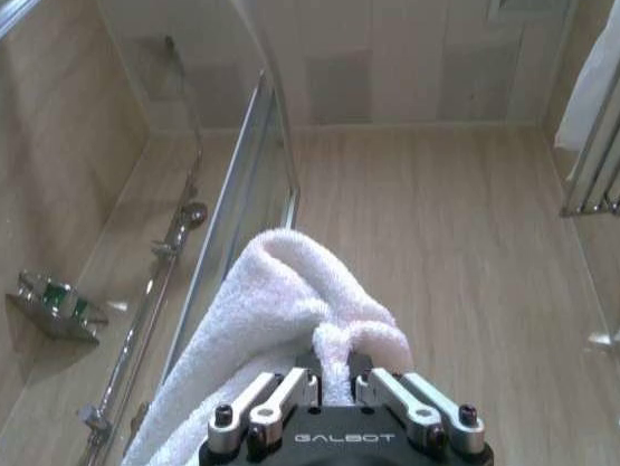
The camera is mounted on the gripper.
> Work out how far the point at [345, 291] is from the camera's viewpoint. Answer in inches. A rough figure will do. Return JSON.
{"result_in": 9}
> Looking at this photo, what's the depth of the point at [554, 270] (inches)? A rough figure will do. Return JSON.
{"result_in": 49}
> I'm trying to figure out if the point at [253, 323] or the point at [511, 193] is closer to the camera. Which? Return JSON.
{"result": "point at [253, 323]"}
> Need depth of the point at [273, 344] from the camera. Answer in inches. A rough figure will do. Return JSON.
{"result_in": 9}
> distance from camera to the point at [426, 343] (inches)? A rough figure will do. Return JSON.
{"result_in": 47}
> Estimate how far from the lens the point at [416, 39] is. Answer in inches. A rough figure will do. Return JSON.
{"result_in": 59}
> In the actual world, the point at [511, 193] is how far from the point at [416, 39] (inches)? A rough figure will do. Return JSON.
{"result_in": 24}
